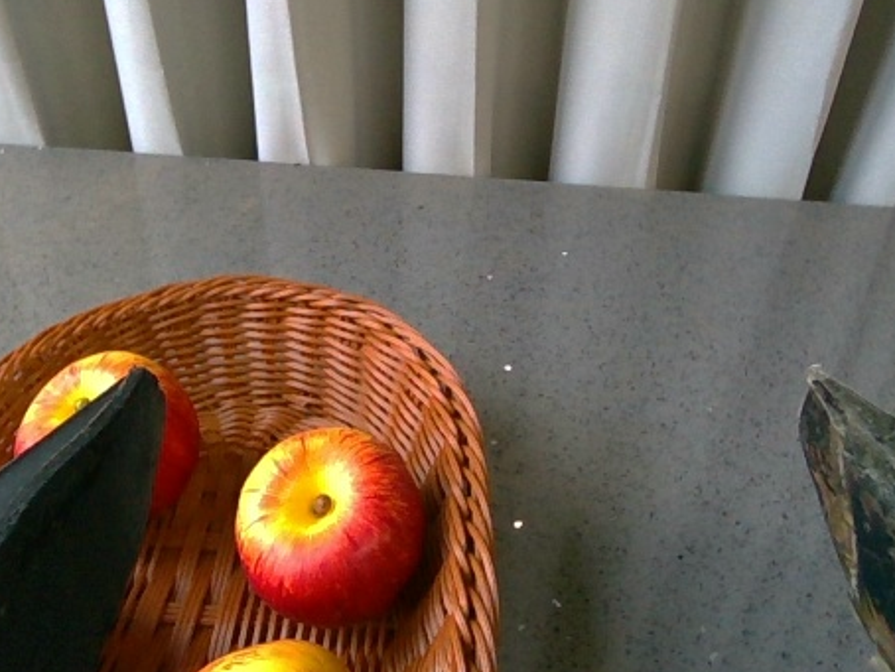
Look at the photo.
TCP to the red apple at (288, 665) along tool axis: 5.6cm.
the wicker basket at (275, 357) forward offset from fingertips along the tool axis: 24.8cm.
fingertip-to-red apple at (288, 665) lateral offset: 4.2cm left.
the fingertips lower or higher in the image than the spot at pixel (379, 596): Higher.
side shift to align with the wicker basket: 7.6cm left.
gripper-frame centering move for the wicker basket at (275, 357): 7.6cm left and 19.5cm down.
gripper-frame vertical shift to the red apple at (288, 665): 15.3cm down.
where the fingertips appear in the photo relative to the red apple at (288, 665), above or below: Above.
